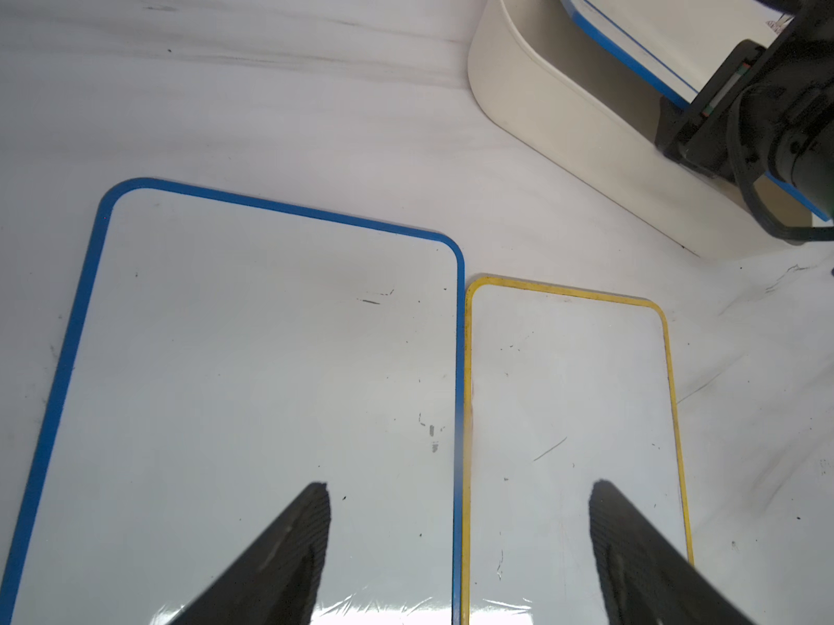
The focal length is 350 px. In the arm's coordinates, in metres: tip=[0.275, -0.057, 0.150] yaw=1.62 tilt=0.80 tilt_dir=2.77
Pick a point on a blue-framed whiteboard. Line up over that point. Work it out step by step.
Blue-framed whiteboard: pixel (248, 379)
Where the gripper would land: (377, 444)
Error right in the picture ≈ -0.074 m
Error up in the picture ≈ 0.036 m
Picture right, in the arm's axes = (cos(yaw), sin(yaw)) = (cos(1.62), sin(1.62)) = (-0.049, 0.999)
Picture up, in the arm's axes = (-sin(yaw), cos(yaw)) = (-0.999, -0.049)
Move = error right × picture right + error up × picture up = -0.074 × (-0.049, 0.999) + 0.036 × (-0.999, -0.049) = (-0.032, -0.076) m
Target = tip + move = (0.275, -0.057) + (-0.032, -0.076) = (0.243, -0.133) m
Distance to move = √((-0.032)² + (-0.076)²) = 0.082 m
Lined up before the move (within 0.02 m)? 0.082 ≥ 0.02, so no
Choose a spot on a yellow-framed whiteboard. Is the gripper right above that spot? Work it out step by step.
Yellow-framed whiteboard: pixel (567, 412)
Where the gripper would land: (377, 444)
Error right in the picture ≈ 0.147 m
Error up in the picture ≈ 0.016 m
Picture right, in the arm's axes = (cos(yaw), sin(yaw)) = (cos(1.62), sin(1.62)) = (-0.049, 0.999)
Picture up, in the arm's axes = (-sin(yaw), cos(yaw)) = (-0.999, -0.049)
Move = error right × picture right + error up × picture up = 0.147 × (-0.049, 0.999) + 0.016 × (-0.999, -0.049) = (-0.023, 0.146) m
Target = tip + move = (0.275, -0.057) + (-0.023, 0.146) = (0.252, 0.089) m
Distance to move = √((-0.023)² + 0.146²) = 0.148 m
Lined up (within 0.02 m)? 0.148 ≥ 0.02, so no
